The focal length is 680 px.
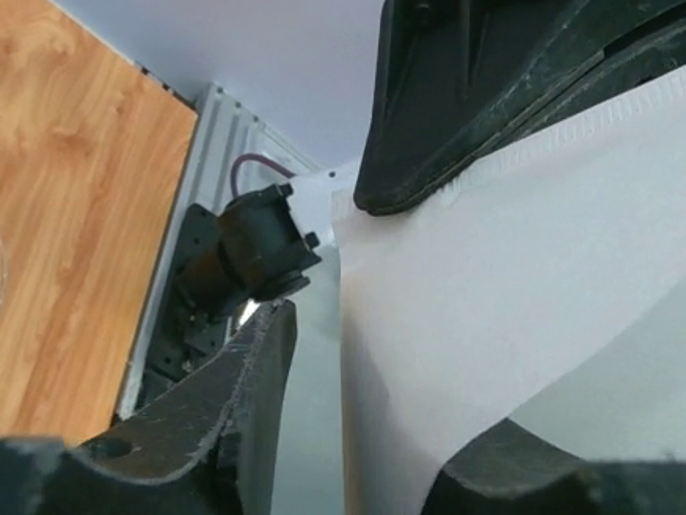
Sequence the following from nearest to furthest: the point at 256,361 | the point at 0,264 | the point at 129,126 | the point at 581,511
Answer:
the point at 581,511
the point at 256,361
the point at 0,264
the point at 129,126

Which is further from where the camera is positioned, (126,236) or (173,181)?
(173,181)

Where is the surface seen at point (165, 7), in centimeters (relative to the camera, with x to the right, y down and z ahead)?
(-20.6, -29.0, 77.1)

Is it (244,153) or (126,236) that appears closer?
(126,236)

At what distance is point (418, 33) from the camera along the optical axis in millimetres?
195

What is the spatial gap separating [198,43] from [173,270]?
31.8cm

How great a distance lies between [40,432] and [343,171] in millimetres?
300

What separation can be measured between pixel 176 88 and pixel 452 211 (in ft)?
2.549

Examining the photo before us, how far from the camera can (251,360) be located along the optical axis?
4.16 inches

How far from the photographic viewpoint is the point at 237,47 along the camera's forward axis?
0.811m

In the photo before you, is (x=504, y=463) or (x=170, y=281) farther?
(x=170, y=281)

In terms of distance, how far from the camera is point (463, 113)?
161mm

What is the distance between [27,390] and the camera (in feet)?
1.579

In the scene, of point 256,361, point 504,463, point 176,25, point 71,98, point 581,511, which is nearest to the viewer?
point 581,511

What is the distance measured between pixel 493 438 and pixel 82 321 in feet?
1.693

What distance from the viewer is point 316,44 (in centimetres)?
80.9

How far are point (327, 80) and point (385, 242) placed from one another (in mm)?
736

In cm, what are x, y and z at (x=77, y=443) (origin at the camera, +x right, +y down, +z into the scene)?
(-2.9, 2.0, 7.4)

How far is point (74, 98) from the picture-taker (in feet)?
2.133

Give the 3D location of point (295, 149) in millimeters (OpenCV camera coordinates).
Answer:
(-65, -148, 925)

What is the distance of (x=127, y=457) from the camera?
0.069 m

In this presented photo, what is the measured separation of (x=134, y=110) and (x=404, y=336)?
0.657 meters

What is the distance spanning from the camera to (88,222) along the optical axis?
0.594m
